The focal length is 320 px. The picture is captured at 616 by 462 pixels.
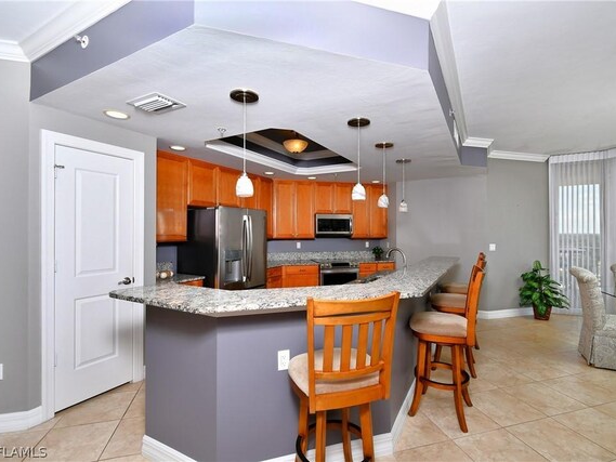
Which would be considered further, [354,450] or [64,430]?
[64,430]

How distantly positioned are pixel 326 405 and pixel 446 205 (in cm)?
458

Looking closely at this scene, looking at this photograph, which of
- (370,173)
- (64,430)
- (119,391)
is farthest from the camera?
(370,173)

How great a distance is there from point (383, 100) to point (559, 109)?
237 centimetres

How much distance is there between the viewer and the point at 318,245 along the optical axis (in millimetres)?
5840

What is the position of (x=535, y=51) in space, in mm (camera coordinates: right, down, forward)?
(1592, -1257, 2171)

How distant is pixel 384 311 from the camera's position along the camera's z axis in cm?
136

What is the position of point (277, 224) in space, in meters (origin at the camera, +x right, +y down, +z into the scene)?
(-0.49, -0.11, 5.20)

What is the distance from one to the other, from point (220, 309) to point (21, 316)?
1.83m

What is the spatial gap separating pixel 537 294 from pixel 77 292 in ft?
18.8

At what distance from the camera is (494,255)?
4.96 meters

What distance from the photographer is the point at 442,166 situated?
13.7 ft

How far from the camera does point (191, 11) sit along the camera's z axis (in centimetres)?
136

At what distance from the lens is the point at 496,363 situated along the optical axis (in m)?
3.27

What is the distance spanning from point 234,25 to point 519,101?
2.84 m

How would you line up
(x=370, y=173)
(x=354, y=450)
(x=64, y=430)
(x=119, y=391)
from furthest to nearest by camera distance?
(x=370, y=173)
(x=119, y=391)
(x=64, y=430)
(x=354, y=450)

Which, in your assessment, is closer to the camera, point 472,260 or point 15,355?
point 15,355

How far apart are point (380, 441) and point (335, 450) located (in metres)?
0.30

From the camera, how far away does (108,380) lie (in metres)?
2.73

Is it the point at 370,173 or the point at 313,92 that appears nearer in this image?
the point at 313,92

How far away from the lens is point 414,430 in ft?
7.08

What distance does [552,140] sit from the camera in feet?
13.7

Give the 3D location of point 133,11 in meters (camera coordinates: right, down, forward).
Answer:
(-0.87, -1.10, 1.61)
